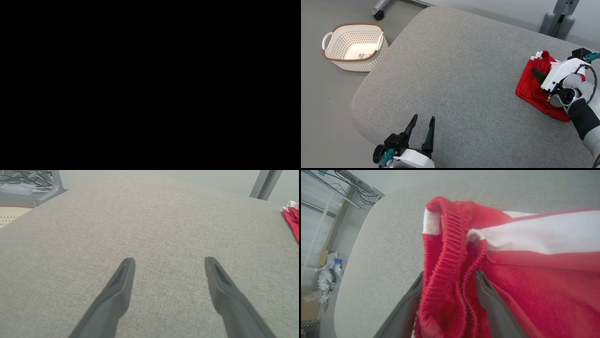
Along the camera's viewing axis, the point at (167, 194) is 359 millimetres out.
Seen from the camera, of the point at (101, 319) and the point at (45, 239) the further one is the point at (45, 239).
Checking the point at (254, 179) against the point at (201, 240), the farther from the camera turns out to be the point at (254, 179).
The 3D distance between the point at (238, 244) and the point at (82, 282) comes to 205 millimetres.
